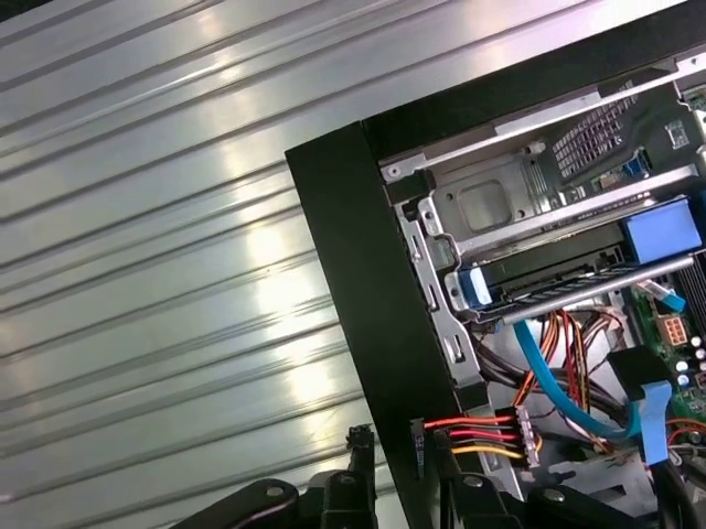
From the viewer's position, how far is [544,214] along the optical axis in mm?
194

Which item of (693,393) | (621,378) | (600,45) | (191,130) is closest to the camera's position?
(621,378)

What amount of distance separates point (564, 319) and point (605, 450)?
9.0 centimetres

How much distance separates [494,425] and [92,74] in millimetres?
423

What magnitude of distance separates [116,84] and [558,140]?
367 mm

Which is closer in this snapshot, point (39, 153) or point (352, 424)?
point (352, 424)

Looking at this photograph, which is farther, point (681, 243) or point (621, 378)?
point (681, 243)

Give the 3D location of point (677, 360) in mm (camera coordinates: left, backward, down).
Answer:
(-236, -314, 66)

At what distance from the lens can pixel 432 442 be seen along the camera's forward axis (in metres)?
0.141

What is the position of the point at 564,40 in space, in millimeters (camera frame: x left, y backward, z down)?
(-169, -345, -184)

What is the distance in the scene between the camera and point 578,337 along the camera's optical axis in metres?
0.275

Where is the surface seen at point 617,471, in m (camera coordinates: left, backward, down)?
(-0.170, -0.277, 0.130)

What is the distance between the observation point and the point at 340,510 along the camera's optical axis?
3.80 inches

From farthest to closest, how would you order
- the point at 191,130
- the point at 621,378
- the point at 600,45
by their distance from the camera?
the point at 191,130
the point at 600,45
the point at 621,378

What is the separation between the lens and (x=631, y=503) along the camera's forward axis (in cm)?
27.5

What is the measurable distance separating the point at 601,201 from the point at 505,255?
48 millimetres

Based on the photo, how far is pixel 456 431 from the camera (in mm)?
173

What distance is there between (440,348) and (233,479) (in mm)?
267

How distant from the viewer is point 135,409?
372 mm

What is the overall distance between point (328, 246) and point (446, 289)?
5.5 centimetres

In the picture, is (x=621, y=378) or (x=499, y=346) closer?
(x=621, y=378)

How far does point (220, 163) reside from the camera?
37.1 centimetres

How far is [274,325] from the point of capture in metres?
0.363
